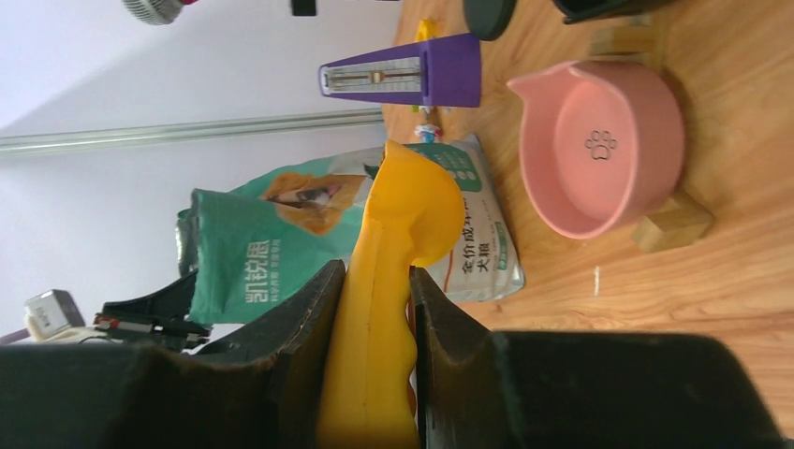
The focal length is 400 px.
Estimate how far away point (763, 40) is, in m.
0.21
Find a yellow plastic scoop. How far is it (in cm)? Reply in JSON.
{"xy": [412, 224], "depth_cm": 17.0}
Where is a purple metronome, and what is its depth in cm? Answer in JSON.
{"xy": [422, 74], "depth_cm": 51.6}
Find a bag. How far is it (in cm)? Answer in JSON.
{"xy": [263, 233], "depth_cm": 38.0}
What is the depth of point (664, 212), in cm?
24.6
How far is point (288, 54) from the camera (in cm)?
83.3
